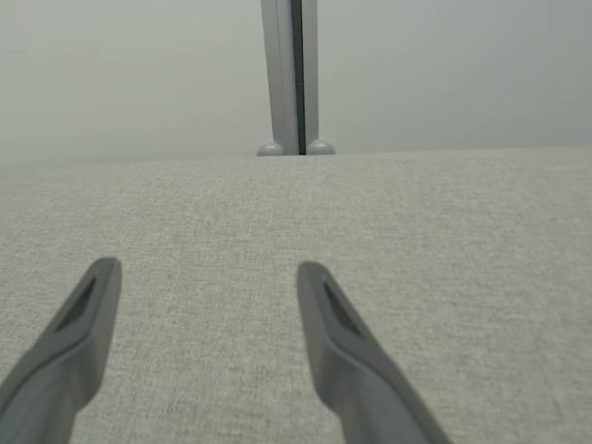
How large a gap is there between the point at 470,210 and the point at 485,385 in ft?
0.406

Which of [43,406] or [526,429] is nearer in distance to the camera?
[43,406]

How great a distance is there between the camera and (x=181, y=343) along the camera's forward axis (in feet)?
0.617

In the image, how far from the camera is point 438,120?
24.36 inches

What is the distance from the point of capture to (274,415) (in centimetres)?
16.0

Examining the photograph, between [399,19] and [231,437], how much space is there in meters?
0.528

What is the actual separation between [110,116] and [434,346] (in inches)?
24.19

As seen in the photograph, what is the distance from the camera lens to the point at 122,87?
629 millimetres

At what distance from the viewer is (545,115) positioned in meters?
0.602

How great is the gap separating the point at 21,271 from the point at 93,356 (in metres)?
0.201

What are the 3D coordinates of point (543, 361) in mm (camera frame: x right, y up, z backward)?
(91, -52, -181)

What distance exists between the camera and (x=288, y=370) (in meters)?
0.176

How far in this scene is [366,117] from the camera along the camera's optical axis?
2.056 ft

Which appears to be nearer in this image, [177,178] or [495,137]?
[177,178]

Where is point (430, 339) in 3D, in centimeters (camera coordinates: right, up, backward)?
(5.3, -4.7, -18.9)

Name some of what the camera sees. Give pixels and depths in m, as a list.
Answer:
- upright grey post (283, 38): 0.584 m

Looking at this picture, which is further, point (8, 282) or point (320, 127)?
point (320, 127)

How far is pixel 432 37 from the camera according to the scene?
56.7 centimetres
